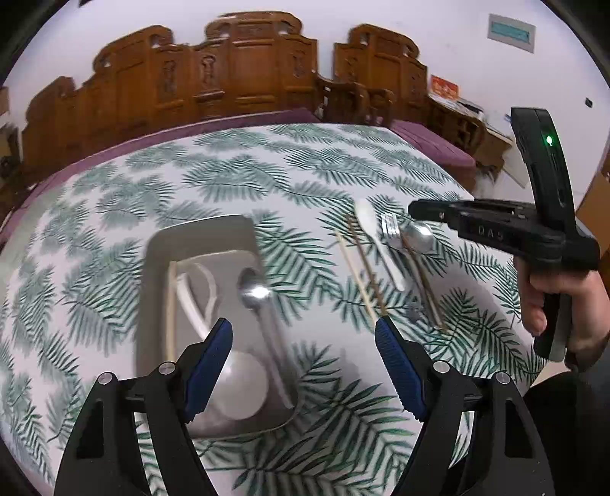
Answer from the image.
From where the picture was taken, the point at <345, 225> is about 32.9 cm away.
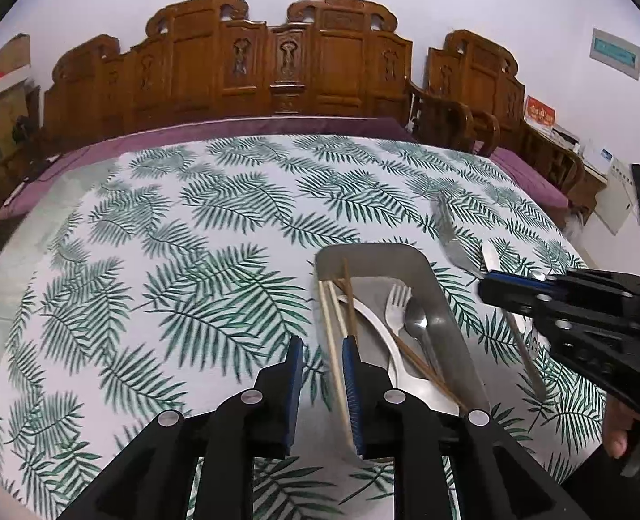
From where the picture was taken, the point at <437, 177> is about 55.9 cm away.
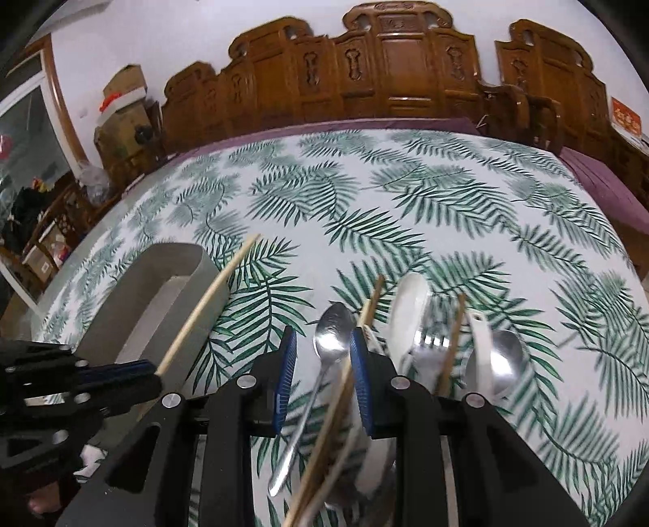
From where the picture was taken, the point at <358, 474> is about 11.3 cm away.
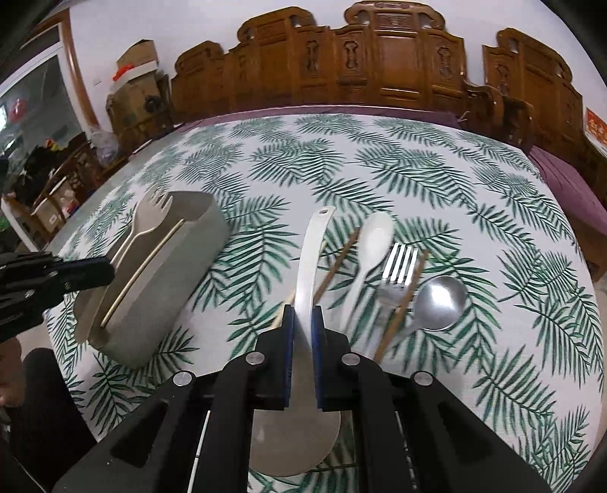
From where the picture was taken, the point at <386, 254> is about 21.3 cm away.
